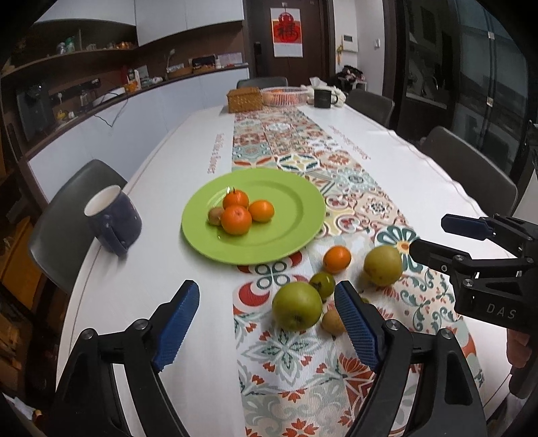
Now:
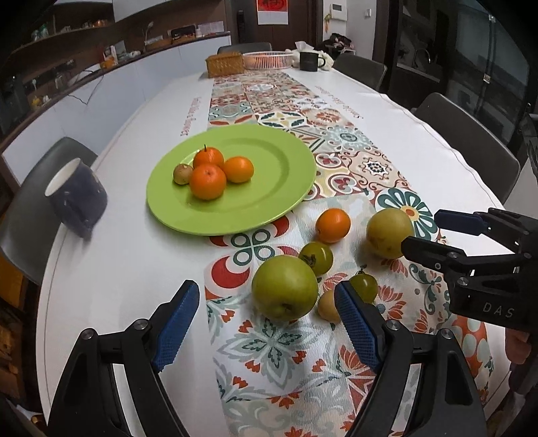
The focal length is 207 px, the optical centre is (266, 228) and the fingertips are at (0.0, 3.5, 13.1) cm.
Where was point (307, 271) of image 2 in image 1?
[314, 293]
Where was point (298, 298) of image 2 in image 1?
[306, 311]
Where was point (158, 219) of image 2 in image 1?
[194, 247]
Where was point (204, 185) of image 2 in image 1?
[234, 223]
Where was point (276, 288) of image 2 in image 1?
[289, 304]
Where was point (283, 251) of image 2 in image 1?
[296, 279]
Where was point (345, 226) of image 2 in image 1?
[347, 260]
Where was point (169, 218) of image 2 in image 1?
[203, 248]
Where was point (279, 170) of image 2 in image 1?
[295, 211]
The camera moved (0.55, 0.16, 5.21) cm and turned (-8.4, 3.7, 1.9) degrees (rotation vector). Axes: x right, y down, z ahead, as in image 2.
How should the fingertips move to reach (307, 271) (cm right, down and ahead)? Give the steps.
Same point in image 1: (314, 293)
Lens distortion: too large to triangulate
Depth by eye ~ 13.9 cm
Right of the camera = (x - centre x) * depth / focal length = (307 - 266) * 13.9 / 207 = 2.8 cm
Down from the camera = (y - centre y) * depth / focal length = (271 - 228) * 13.9 / 207 = 2.9 cm
From the fingertips = (right, down, depth) - fingertips = (2.8, 2.9, 13.9) - (0.0, 3.5, 13.1) = (2.8, -0.6, 0.8) cm
Between the fingers? maybe
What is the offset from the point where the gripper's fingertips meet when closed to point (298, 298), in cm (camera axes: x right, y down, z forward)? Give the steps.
Same point in image 1: (306, 311)
Lens distortion: too large to triangulate
Depth by eye ~ 13.0 cm
Right of the camera ~ 2.1 cm
Down from the camera ~ 4.6 cm
From the fingertips = (right, down, depth) - fingertips = (2.1, 4.6, 13.0) - (0.0, 3.5, 13.1) = (2.1, 1.1, -0.1) cm
Between the fingers? maybe
